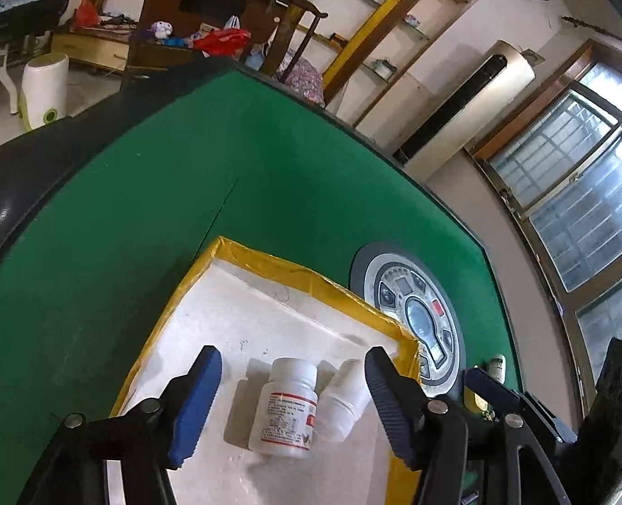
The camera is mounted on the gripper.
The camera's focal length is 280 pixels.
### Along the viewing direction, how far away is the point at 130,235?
170 millimeters from the camera.

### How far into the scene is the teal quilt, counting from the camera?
This image doesn't seem to have a teal quilt in it.

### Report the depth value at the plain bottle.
It's roughly 158 millimeters from the lens.

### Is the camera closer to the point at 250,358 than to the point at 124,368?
Nope

